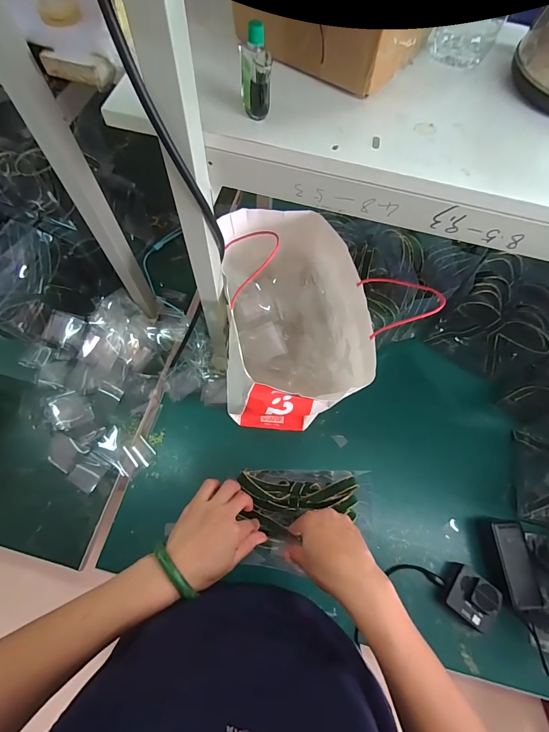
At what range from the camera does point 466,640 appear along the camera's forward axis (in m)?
0.579

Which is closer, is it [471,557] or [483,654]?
[483,654]

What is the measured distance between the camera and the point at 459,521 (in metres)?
0.653

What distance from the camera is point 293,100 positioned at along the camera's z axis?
1.125ft

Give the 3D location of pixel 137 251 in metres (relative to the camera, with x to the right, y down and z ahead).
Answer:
(-0.330, -0.275, 0.835)

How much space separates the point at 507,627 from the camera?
1.877 feet

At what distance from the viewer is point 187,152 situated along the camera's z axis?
31.1 cm

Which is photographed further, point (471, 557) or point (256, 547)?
point (471, 557)

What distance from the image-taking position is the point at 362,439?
69.1 centimetres

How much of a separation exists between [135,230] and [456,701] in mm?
927

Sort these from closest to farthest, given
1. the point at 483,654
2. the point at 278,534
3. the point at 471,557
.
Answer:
the point at 278,534 < the point at 483,654 < the point at 471,557

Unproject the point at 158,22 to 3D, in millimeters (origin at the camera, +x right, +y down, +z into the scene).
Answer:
(-78, -229, 231)

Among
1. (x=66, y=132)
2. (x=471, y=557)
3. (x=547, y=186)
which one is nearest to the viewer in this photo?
(x=547, y=186)

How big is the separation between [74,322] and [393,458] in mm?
705

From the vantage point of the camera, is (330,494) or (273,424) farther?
(273,424)

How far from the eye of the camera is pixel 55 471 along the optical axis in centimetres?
65.9

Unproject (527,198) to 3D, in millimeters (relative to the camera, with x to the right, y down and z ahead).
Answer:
(232, -154, 317)

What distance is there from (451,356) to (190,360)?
0.589m

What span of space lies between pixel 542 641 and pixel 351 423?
0.484 metres

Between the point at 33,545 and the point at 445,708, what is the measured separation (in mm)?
652

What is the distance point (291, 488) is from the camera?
1.728ft

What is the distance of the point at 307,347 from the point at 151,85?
506 mm

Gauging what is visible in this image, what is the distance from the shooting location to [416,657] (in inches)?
12.01
